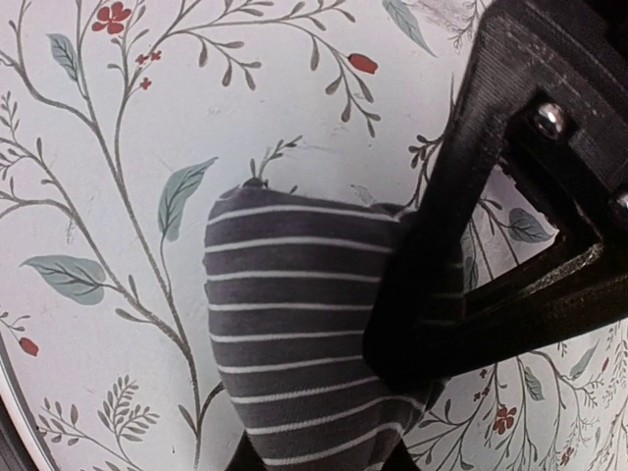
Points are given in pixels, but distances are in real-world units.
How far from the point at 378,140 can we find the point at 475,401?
0.366 ft

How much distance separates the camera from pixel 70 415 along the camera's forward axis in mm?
83

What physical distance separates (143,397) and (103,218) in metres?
0.06

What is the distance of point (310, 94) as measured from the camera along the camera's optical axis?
10.5 cm

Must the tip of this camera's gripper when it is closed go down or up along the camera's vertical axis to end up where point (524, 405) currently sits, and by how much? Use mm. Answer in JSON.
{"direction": "down", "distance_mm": 30}

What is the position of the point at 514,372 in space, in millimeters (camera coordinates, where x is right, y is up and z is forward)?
(88, -62, 122)

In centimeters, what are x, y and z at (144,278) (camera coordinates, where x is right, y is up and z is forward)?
(-5.2, -1.4, 9.2)

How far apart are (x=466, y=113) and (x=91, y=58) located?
119 millimetres

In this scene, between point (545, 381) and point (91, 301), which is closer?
point (91, 301)

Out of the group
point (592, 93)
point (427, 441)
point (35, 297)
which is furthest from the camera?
point (427, 441)

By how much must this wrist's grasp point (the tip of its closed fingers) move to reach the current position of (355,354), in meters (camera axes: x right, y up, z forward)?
(0.007, 0.028, -0.029)

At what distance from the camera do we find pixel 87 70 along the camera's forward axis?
8.8 centimetres

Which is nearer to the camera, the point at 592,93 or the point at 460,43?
the point at 592,93

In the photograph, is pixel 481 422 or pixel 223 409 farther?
pixel 481 422

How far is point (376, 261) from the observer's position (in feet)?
0.21

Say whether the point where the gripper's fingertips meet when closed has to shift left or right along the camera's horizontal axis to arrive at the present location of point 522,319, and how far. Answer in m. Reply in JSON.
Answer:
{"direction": "right", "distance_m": 0.039}

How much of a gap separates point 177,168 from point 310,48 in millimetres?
62

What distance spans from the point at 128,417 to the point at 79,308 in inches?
1.56

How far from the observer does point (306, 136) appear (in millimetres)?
105

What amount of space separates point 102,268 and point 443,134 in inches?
4.98

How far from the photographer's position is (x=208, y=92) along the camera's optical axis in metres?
0.10

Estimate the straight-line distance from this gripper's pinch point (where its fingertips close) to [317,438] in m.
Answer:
0.04

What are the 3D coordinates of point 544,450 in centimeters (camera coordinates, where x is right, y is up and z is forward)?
(12.7, -12.1, 12.9)

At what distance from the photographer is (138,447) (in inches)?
3.46

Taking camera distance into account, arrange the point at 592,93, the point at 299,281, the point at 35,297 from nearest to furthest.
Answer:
the point at 592,93 → the point at 299,281 → the point at 35,297

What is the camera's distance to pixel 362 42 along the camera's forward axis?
111 millimetres

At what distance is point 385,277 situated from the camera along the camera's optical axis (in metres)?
0.07
